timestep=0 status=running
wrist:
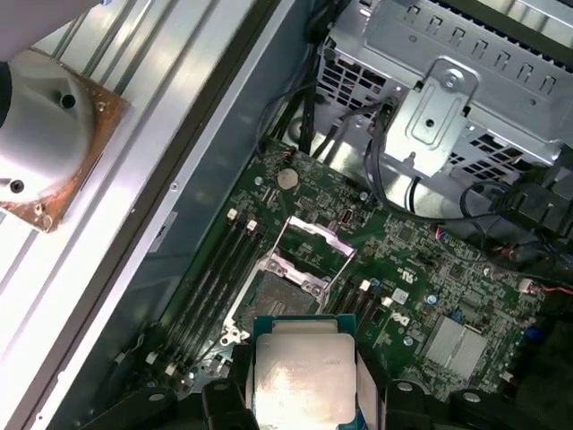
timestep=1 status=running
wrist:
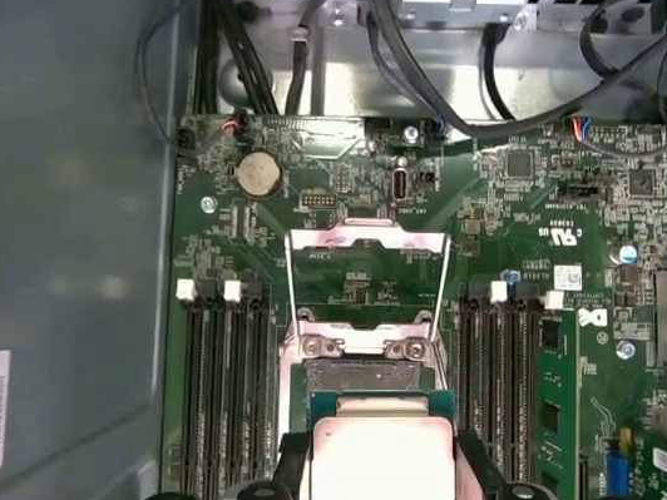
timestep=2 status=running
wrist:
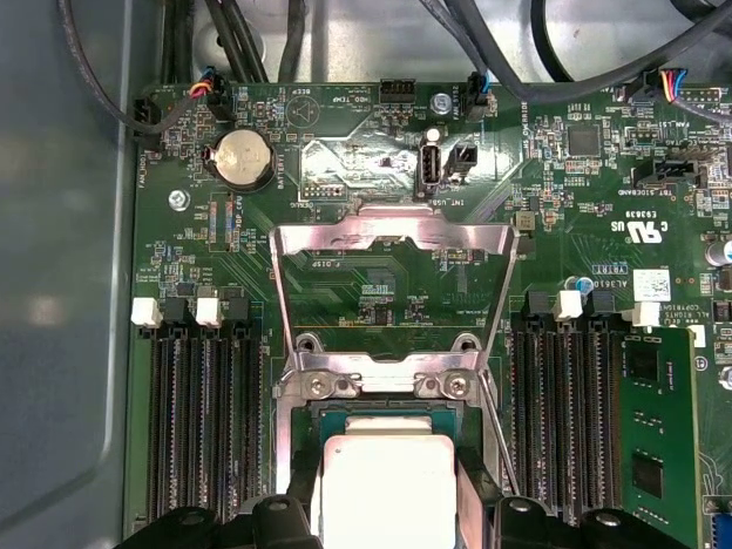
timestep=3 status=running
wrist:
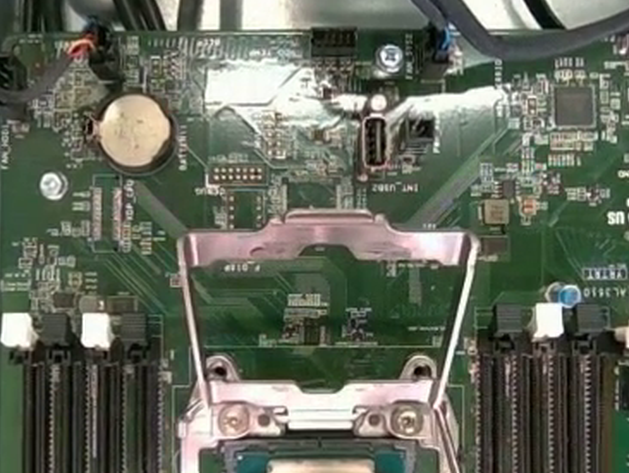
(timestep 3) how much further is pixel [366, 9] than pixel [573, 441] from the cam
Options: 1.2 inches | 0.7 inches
1.2 inches
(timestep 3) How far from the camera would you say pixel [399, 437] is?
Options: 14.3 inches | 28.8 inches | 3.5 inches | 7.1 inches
7.1 inches
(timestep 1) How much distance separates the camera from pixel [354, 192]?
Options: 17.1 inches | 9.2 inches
9.2 inches
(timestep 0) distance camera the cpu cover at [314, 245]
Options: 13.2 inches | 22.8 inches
13.2 inches
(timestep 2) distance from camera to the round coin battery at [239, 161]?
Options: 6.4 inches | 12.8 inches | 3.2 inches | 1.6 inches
6.4 inches
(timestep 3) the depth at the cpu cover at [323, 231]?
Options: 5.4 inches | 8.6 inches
5.4 inches
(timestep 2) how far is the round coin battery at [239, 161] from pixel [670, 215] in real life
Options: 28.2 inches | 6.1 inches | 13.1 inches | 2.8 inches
6.1 inches
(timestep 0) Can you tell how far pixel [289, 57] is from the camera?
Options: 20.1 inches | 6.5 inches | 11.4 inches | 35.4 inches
11.4 inches
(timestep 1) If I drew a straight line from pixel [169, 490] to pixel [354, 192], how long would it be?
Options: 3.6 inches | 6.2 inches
6.2 inches
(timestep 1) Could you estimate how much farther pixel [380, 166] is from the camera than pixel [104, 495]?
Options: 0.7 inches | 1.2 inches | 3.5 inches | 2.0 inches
2.0 inches
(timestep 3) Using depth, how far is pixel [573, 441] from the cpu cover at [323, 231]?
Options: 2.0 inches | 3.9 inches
3.9 inches
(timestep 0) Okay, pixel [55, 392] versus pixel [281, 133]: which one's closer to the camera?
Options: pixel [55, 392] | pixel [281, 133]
pixel [55, 392]
